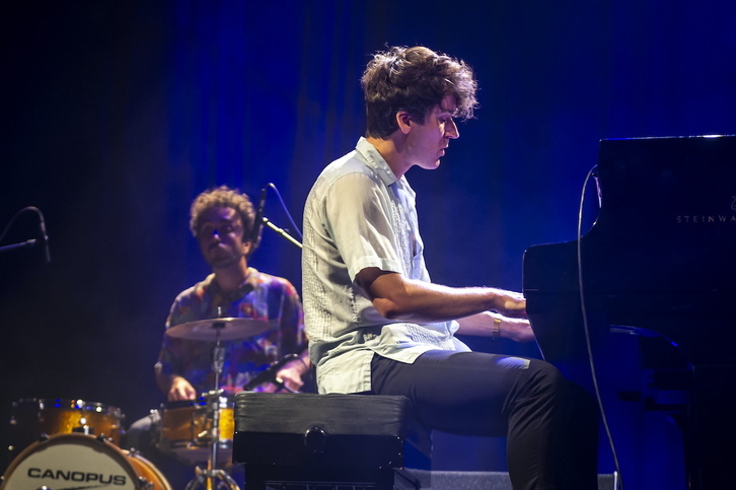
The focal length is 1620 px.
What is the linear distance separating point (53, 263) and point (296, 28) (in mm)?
2529

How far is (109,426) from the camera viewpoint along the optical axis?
9.30m

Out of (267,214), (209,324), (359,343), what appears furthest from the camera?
(267,214)

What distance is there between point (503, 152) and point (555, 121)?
369mm

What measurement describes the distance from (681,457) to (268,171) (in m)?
5.62

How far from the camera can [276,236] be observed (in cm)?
1098

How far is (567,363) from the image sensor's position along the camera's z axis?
487 cm

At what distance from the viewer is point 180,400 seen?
361 inches

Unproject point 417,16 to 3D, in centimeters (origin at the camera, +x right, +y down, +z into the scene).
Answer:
(31, -144, 1018)

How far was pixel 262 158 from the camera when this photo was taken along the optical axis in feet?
35.3

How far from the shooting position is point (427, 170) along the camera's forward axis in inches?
386

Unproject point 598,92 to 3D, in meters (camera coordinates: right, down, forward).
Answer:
(1.36, -0.90, 9.54)

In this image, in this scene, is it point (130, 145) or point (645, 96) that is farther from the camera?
point (130, 145)

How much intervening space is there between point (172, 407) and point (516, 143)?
2.58 metres

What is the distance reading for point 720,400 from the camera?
3.79 metres

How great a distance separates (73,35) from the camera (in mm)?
11453

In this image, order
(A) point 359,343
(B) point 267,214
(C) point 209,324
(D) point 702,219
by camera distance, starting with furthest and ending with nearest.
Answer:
(B) point 267,214 → (C) point 209,324 → (A) point 359,343 → (D) point 702,219

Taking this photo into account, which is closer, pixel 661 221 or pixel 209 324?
pixel 661 221

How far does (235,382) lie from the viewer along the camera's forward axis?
9922 mm

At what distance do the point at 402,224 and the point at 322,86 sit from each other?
5.20 meters

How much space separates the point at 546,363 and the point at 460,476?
3742 mm

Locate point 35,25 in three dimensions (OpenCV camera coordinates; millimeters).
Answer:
(-2364, -1559, 11508)
